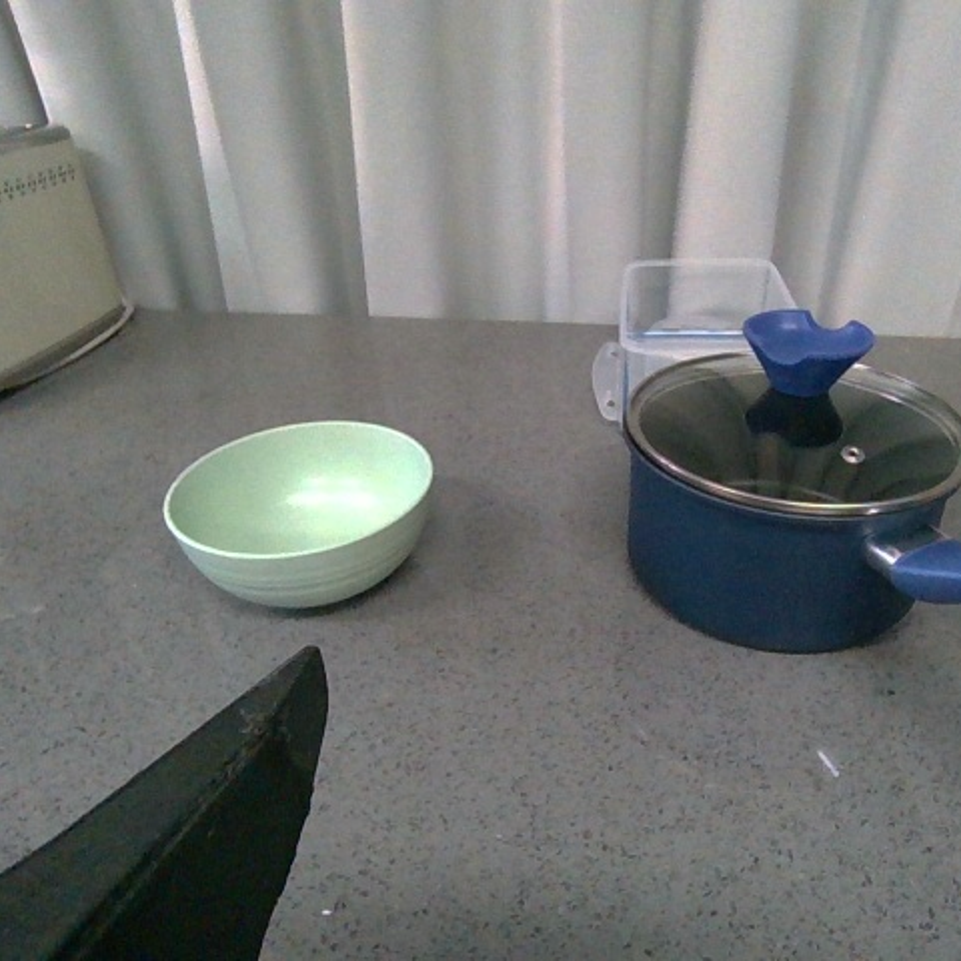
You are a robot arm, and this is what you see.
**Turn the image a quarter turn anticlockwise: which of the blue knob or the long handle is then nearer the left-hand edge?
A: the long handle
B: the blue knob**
B

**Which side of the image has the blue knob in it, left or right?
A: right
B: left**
A

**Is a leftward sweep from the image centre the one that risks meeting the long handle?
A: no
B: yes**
A

